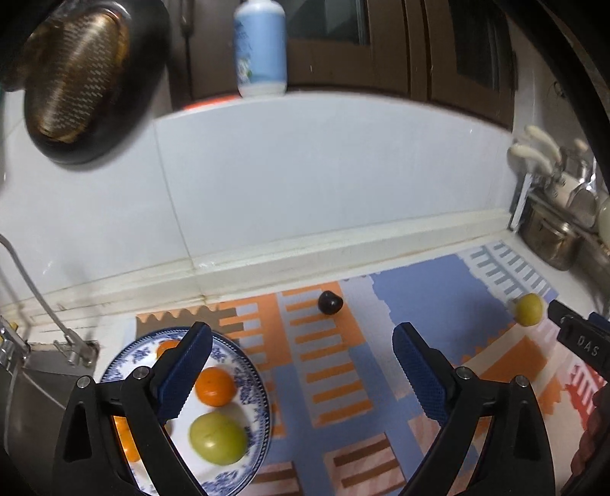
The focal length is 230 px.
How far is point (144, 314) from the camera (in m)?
0.276
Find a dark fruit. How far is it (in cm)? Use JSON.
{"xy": [329, 303], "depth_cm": 27.2}
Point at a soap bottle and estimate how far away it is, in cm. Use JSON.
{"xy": [265, 73], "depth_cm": 19.2}
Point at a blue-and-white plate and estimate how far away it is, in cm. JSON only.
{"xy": [248, 407], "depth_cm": 18.2}
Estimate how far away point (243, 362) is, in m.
0.219
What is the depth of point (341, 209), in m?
0.309
